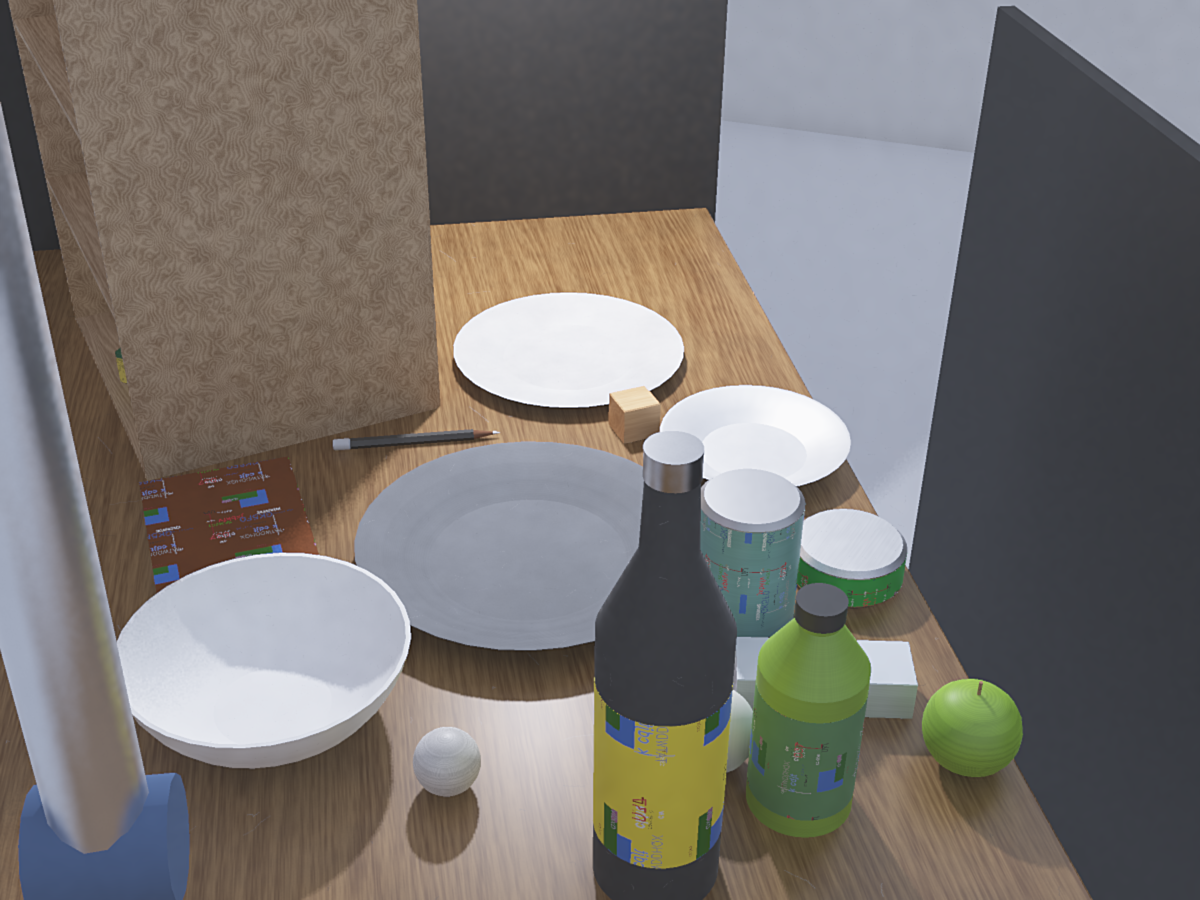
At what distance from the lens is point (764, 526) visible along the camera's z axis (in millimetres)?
996

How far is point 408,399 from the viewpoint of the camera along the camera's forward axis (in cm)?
130.2

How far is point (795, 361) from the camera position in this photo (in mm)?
2761

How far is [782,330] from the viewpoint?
112.59 inches

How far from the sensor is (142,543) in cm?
115.2

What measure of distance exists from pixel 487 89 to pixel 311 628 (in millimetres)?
732

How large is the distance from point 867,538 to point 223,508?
1.641 feet

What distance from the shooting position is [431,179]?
63.34 inches

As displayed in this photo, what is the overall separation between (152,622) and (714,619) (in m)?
0.432

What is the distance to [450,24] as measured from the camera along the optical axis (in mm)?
1520

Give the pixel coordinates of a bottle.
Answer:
(662, 696)

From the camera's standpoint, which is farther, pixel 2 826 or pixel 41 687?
pixel 2 826

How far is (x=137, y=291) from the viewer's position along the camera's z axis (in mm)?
1136

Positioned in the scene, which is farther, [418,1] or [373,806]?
[418,1]

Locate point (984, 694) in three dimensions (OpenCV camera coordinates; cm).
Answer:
(24.3, 15.4, 93.5)

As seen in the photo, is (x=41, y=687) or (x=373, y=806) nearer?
(x=41, y=687)

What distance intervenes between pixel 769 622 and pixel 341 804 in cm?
32.0

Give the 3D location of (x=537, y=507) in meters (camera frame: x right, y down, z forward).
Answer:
(-0.050, 0.046, 1.190)
